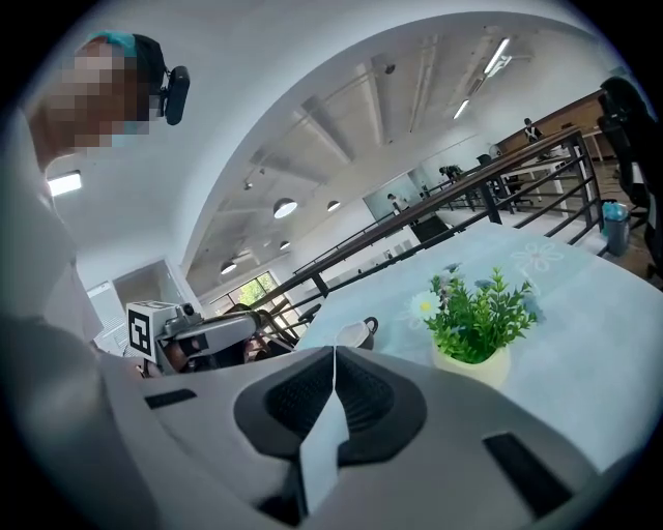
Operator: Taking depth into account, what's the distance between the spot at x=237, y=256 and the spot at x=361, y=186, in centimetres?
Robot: Roughly 505.3 cm.
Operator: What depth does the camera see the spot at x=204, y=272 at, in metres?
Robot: Roughly 4.298 m.
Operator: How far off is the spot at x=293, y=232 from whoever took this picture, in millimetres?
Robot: Roughly 5978 mm.
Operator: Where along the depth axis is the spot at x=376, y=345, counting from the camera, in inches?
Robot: Roughly 15.6 in.
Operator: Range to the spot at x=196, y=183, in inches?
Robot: Roughly 53.1 in.
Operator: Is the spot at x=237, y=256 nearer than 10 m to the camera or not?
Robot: Yes.
